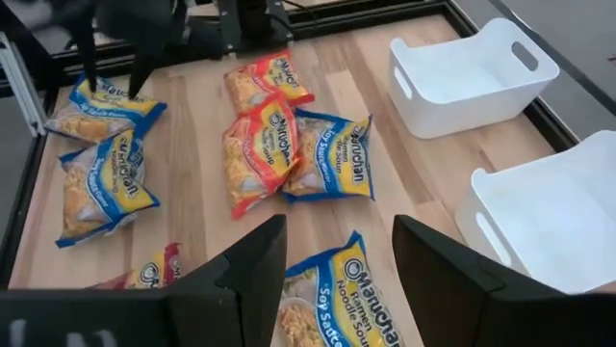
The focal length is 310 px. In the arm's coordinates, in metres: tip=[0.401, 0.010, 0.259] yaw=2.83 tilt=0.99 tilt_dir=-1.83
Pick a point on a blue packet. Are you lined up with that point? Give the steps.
Blue packet: pixel (331, 308)
Going straight down, the gripper lands at: (341, 333)
Offset right in the picture ≈ -0.008 m
Offset up in the picture ≈ 0.022 m
Picture right, in the arm's axes = (cos(yaw), sin(yaw)) = (cos(2.83), sin(2.83)) = (-0.952, 0.307)
Picture up, in the arm's axes = (-sin(yaw), cos(yaw)) = (-0.307, -0.952)
Move = offset right × picture right + offset up × picture up = -0.008 × (-0.952, 0.307) + 0.022 × (-0.307, -0.952) = (0.001, -0.023) m
New position = tip + move = (0.401, 0.010) + (0.001, -0.023) = (0.402, -0.013) m
Distance to move = √(0.001² + (-0.023)²) = 0.023 m
Lined up (within 0.02 m)? 0.023 ≥ 0.02, so no
